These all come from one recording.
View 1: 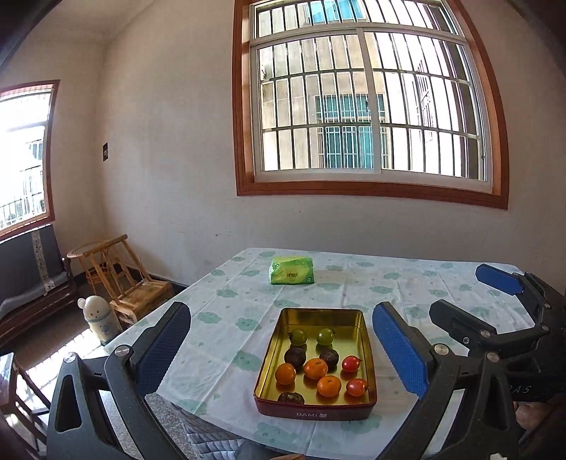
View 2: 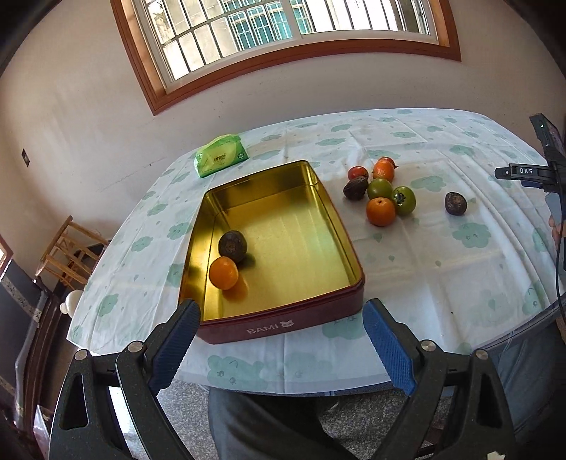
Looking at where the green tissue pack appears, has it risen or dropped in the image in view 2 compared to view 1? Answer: Risen
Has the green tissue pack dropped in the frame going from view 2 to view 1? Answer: Yes
